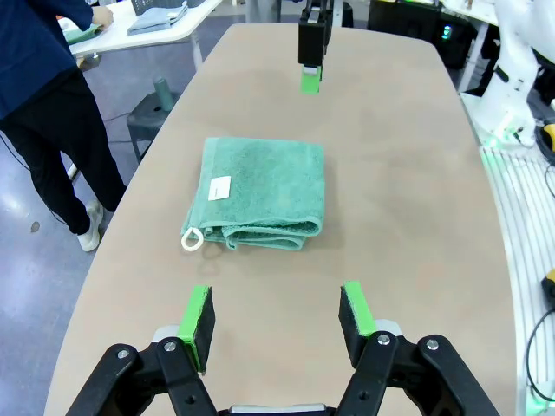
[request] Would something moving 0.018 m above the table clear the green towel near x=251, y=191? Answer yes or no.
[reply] no
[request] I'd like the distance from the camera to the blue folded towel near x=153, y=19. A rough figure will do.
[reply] 0.91 m
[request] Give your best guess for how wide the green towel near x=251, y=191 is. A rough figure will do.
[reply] 0.17 m
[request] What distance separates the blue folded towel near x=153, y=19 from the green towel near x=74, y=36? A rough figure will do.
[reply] 0.39 m
